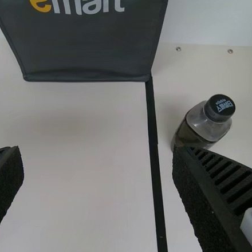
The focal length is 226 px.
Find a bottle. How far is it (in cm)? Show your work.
Pixel: (204, 123)
Opposite edges: (188, 111), (217, 141)
Size in the image = sqrt((217 - 188)^2 + (141 - 111)^2) = 42 px
Real size ≈ 6.6 cm
Distance = focal length * real size / size in the image = 226 * 6.6 / 42 = 35.5 cm
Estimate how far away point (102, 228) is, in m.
0.397
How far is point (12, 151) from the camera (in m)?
0.106
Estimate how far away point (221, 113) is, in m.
0.314
